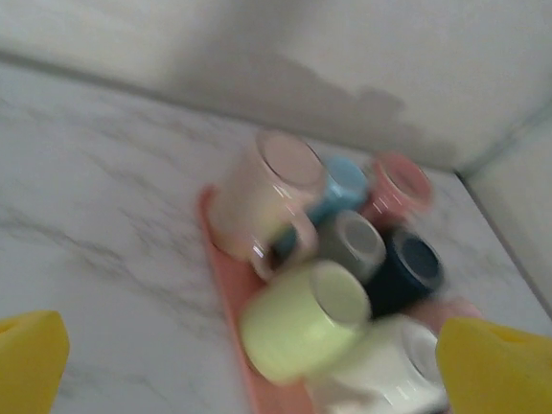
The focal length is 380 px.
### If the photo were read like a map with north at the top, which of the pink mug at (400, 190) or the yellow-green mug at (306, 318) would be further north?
The pink mug

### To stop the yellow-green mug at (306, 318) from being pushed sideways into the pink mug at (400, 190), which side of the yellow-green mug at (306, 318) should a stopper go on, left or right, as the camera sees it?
Right

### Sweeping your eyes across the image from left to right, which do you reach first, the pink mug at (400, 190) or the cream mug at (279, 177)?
The cream mug

